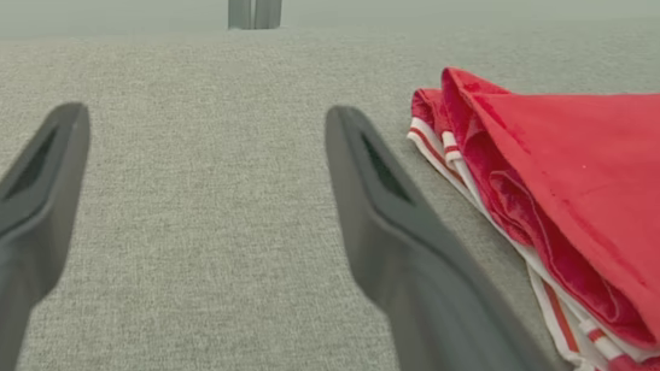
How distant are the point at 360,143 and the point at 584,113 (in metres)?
0.272

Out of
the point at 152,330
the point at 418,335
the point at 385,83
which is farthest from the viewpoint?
the point at 385,83

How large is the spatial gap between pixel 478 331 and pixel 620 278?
7.90 inches

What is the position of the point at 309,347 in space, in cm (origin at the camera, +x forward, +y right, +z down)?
(25.6, -1.0, 6.5)

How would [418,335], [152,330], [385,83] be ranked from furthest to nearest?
[385,83] → [152,330] → [418,335]

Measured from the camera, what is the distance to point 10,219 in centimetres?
7.4

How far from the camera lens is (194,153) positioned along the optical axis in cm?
33.8

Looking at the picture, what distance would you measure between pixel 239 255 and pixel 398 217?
20.4cm

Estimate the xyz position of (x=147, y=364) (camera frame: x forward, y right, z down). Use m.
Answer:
(0.237, -0.072, 0.072)

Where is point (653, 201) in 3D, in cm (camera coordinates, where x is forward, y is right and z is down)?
(29.8, 13.8, 0.5)

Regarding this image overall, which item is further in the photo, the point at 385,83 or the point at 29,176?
the point at 385,83

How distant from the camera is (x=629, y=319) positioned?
25.4 centimetres

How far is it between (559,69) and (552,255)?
24.8cm

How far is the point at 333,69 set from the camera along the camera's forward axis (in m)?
0.445

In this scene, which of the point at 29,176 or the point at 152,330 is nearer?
the point at 29,176

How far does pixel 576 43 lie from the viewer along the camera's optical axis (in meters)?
0.537

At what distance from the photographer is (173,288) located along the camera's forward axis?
0.265 m

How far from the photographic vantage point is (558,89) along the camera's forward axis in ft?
1.479

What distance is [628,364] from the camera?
25.3cm

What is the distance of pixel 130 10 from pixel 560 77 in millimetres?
553

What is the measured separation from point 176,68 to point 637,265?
30.3 cm

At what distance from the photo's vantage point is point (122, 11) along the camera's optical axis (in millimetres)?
766
